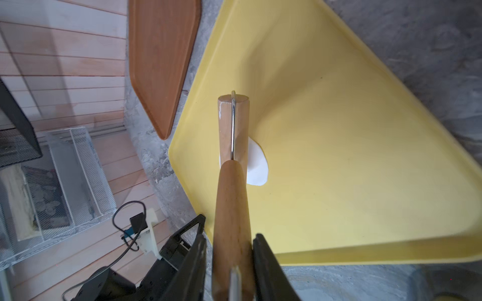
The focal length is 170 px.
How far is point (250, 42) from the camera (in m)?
0.185
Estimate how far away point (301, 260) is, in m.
0.208
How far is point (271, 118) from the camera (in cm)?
19.2
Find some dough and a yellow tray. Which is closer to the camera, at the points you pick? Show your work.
Dough: pixel (257, 168), depth ≈ 22.8 cm
Yellow tray: pixel (339, 156), depth ≈ 15.2 cm
Depths: 15.2 < 22.8
Closer to the camera: yellow tray
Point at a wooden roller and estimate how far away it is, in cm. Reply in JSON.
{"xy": [233, 125], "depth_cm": 14.8}
